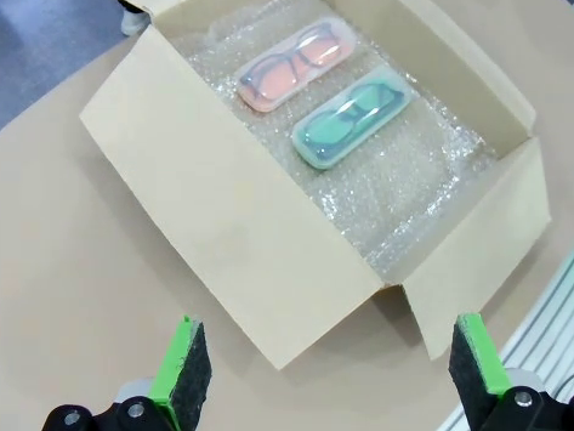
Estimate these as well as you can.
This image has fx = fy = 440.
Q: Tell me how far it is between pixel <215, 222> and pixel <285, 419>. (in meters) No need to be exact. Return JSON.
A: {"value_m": 0.21}
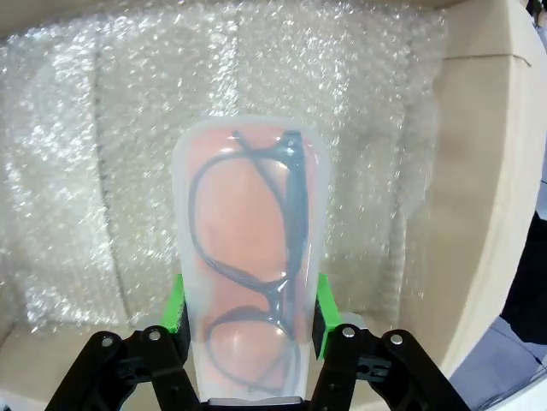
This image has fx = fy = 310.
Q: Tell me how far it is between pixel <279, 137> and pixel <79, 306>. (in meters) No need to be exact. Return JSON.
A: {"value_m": 0.21}
